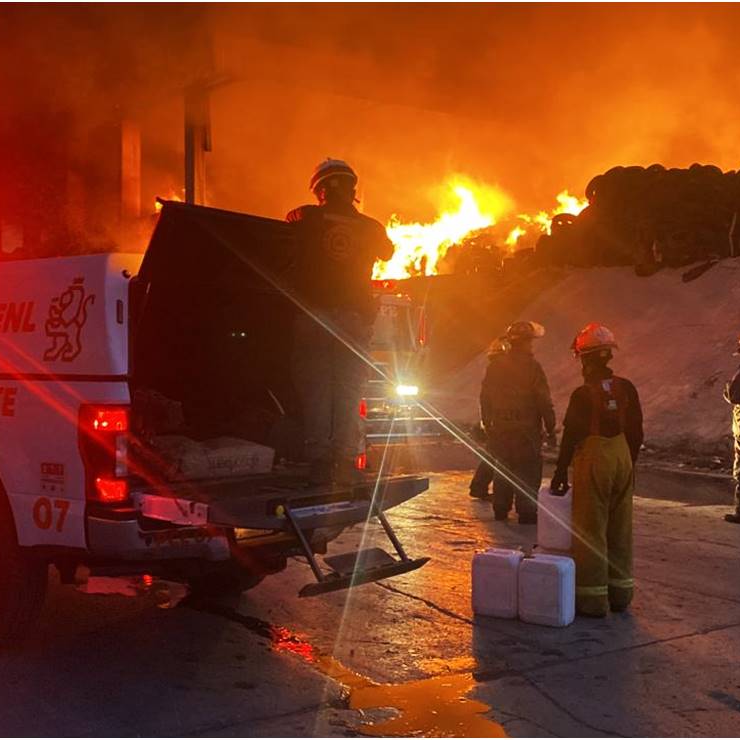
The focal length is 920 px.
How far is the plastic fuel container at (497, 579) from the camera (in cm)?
501.6
